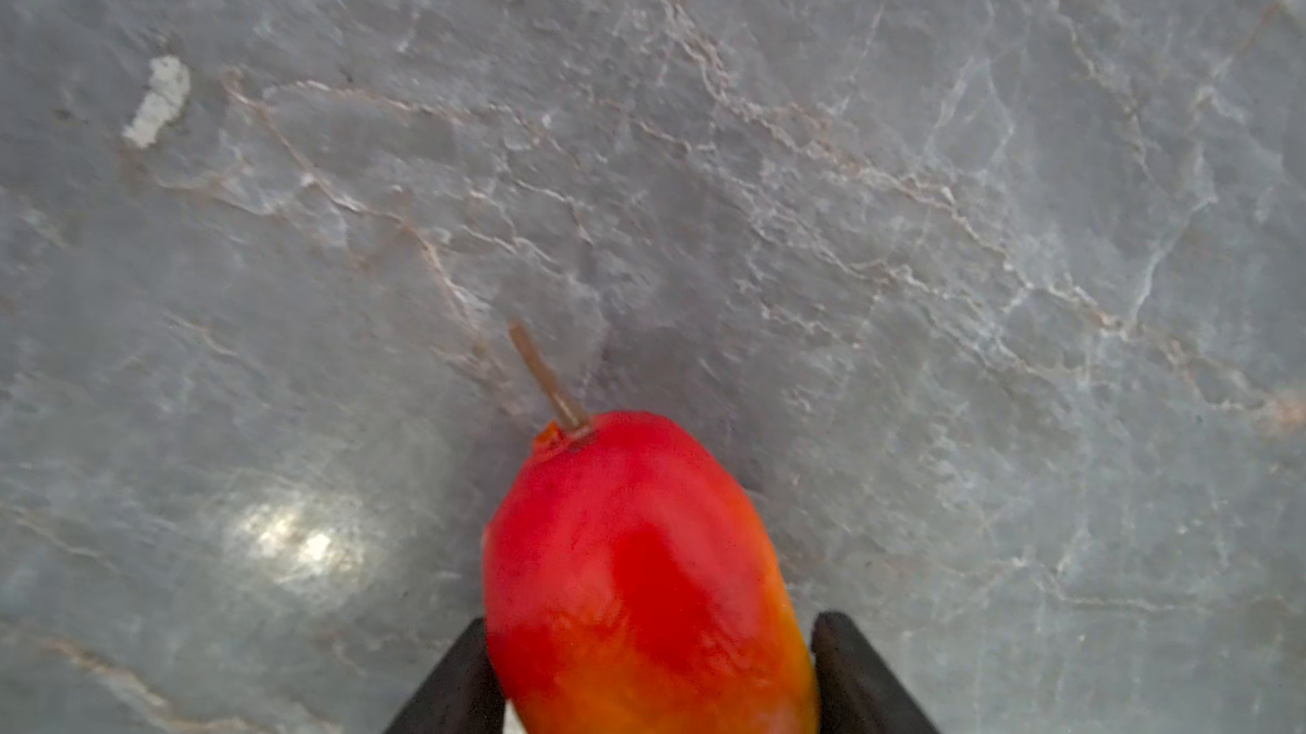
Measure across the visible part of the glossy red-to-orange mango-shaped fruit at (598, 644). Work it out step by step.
Real size ~ 4.2 cm
Edges: (495, 667), (789, 602)
Size in the image = sqrt((789 - 495)**2 + (667 - 602)**2) = 301 px
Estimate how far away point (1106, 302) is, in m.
0.137
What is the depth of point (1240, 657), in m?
0.153
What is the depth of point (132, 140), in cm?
9.2
